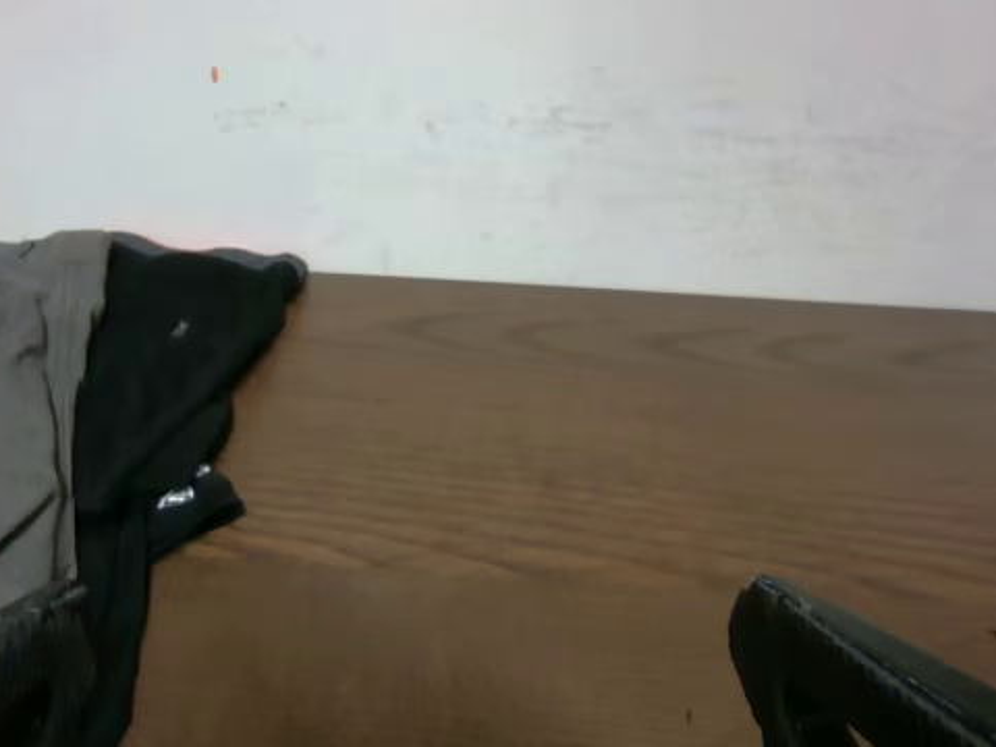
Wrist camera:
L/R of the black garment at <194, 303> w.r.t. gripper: Left.
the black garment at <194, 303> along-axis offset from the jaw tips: 39.2cm.
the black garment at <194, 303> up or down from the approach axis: Down.
